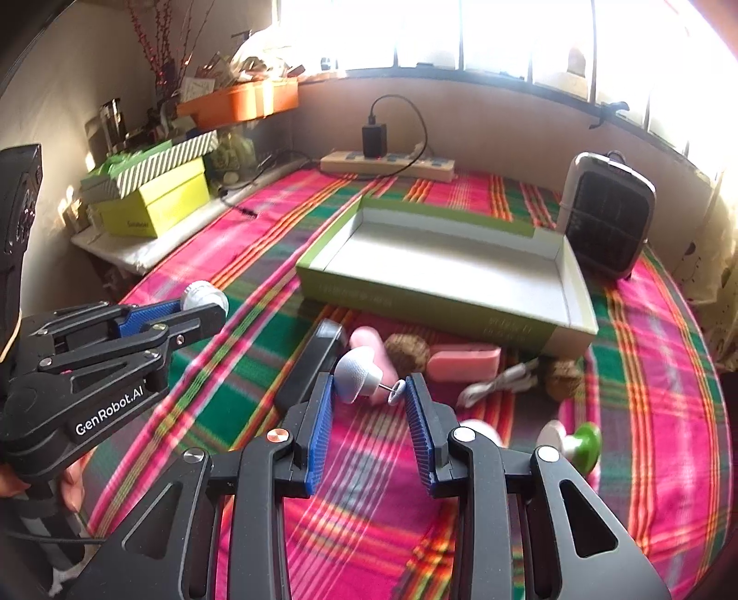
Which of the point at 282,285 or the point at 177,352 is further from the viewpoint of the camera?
the point at 282,285

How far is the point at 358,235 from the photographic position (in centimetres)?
31.0

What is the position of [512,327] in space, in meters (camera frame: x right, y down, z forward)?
(0.101, 0.012, 0.179)

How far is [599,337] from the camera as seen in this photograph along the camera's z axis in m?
0.19

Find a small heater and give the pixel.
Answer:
(607,215)

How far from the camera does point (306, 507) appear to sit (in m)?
0.12

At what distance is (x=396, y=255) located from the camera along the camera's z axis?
28.1 cm

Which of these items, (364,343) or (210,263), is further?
(210,263)

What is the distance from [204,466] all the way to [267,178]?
22.86 inches

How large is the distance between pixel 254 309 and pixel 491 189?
0.43 metres

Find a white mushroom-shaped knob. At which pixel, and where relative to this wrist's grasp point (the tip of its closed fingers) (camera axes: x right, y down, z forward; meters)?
(356, 375), offset (-0.005, -0.010, -0.019)

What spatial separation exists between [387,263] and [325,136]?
0.48 m

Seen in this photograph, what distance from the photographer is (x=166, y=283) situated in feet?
0.90

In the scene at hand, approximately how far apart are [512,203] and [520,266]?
0.634 ft

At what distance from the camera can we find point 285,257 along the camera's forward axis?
0.29 metres

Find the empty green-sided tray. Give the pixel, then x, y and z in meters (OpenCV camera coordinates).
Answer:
[415,305], at (0.035, -0.003, 0.202)

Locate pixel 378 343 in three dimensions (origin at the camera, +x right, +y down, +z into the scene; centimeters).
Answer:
(0.7, 2.1, 17.6)

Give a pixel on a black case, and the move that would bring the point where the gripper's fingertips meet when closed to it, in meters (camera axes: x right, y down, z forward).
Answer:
(309, 365), offset (-0.035, -0.004, 0.033)

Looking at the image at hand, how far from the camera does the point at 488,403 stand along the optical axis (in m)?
0.17

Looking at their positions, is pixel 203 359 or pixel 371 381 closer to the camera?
pixel 371 381

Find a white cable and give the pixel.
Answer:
(501, 381)

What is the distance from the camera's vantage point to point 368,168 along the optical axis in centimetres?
47.6
